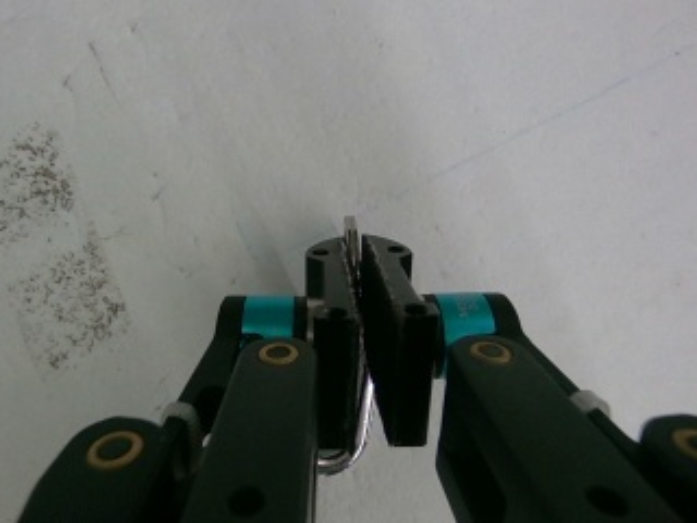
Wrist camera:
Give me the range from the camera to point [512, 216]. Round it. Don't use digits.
fourteen centimetres
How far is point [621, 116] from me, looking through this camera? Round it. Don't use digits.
fifteen centimetres
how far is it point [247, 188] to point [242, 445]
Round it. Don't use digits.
eight centimetres
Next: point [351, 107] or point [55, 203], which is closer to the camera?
point [55, 203]
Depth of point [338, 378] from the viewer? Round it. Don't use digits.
eight centimetres
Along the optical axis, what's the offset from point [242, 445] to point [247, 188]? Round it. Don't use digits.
seven centimetres
